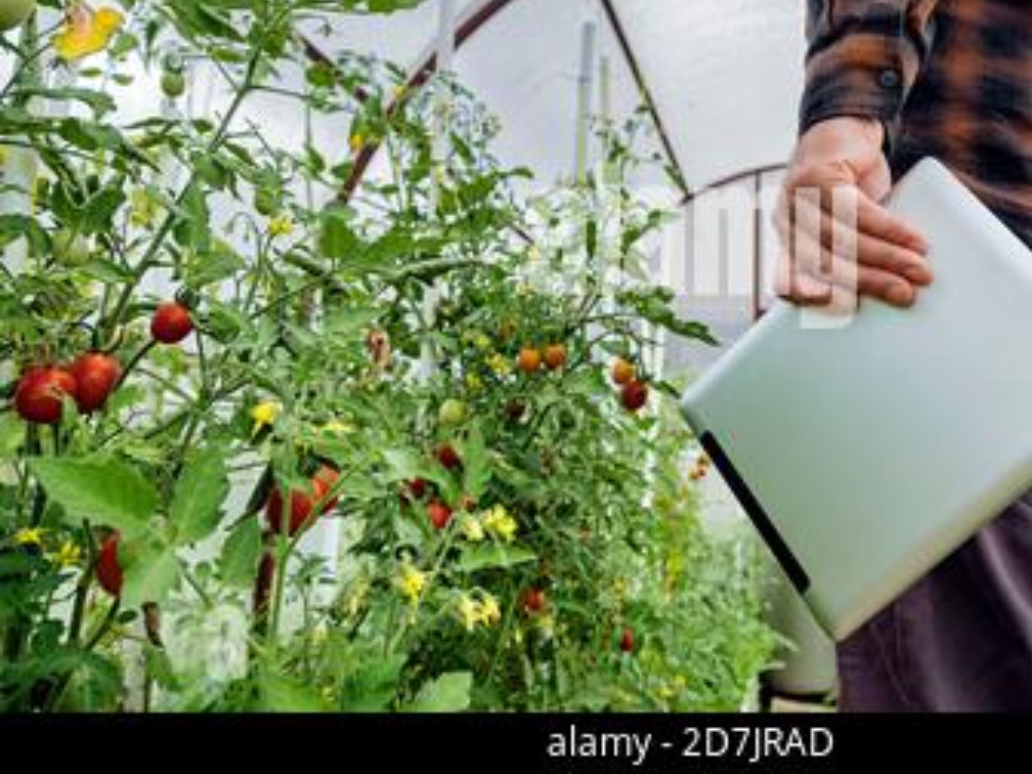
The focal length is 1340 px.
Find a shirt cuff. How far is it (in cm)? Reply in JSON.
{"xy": [858, 81], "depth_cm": 85.4}
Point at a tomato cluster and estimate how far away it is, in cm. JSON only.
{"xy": [90, 373], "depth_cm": 77.3}
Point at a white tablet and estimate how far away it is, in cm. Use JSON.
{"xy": [910, 406], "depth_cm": 79.5}
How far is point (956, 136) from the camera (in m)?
0.967
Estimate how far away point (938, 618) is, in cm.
89.1
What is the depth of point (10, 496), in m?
0.793
